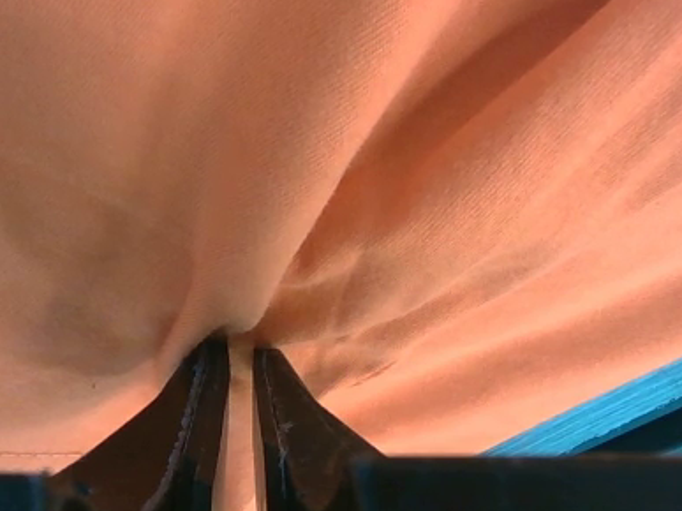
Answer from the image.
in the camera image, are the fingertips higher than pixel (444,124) No
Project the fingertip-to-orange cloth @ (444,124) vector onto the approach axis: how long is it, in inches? About 0.3 in
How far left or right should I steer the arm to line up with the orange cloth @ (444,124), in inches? 1.4 in right
